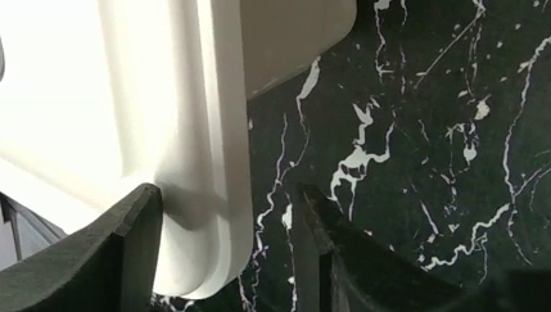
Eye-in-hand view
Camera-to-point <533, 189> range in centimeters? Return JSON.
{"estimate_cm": 24.8}
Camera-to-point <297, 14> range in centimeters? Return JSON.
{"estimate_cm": 22.0}
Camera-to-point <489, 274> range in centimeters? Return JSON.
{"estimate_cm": 27.7}
